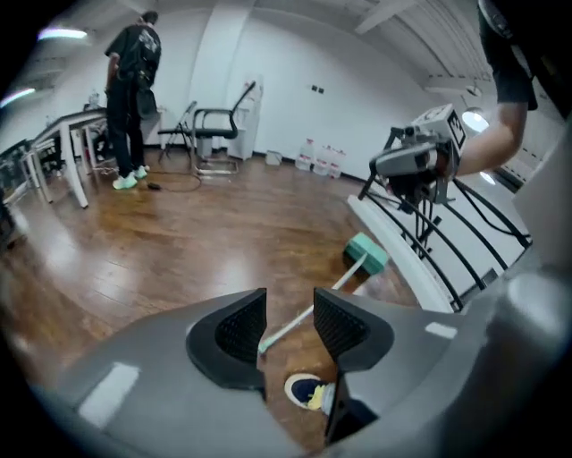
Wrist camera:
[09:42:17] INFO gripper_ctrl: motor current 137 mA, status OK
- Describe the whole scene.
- A gripper with two dark, ridged fingers reaches into a bright room with white walls and a shiny brown floor. A person in dark clothes stands by a table and chairs on the left, while a teal object with a long pale handle lies on the floor near a black railing. On the right, someone's arm is next to a device with a black-and-white square marker.
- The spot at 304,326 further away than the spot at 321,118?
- no
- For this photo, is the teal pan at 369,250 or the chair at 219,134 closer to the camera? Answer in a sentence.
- From the camera's viewpoint, the closer of the teal pan at 369,250 and the chair at 219,134 is the teal pan.
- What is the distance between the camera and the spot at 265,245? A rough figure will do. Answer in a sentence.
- The spot at 265,245 lies at roughly 0.68 meters from the camera.
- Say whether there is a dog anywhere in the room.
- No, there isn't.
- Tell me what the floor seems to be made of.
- Wood or wood-look laminate
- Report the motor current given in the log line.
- The logged motor current is 137 mA.
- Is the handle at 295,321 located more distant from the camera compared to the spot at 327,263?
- no
